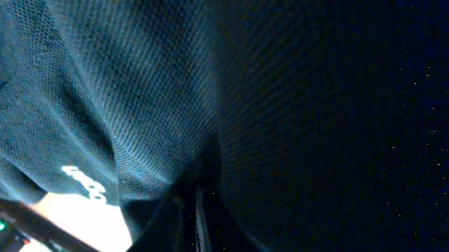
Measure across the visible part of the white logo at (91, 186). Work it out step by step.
Physical size ~ 2.6 cm
Opposite edges: (70, 165), (106, 201)
Size in pixels = sqrt((106 - 70)**2 + (201 - 165)**2) = 51 px
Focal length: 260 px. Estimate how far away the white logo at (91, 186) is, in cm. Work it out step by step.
Depth = focal length * physical size / size in pixels = 260 * 2.6 / 51 = 13.3 cm
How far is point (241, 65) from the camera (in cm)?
6.7
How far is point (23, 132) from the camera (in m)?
0.114
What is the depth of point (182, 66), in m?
0.075
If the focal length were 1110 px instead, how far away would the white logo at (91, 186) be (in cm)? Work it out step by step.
Depth = focal length * physical size / size in pixels = 1110 * 2.6 / 51 = 56.6 cm
